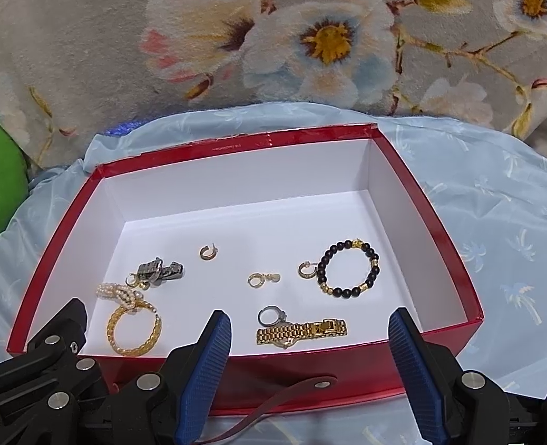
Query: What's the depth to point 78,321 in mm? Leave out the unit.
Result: 132
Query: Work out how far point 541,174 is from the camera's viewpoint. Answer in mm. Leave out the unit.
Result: 350
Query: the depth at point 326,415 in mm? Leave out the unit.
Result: 201
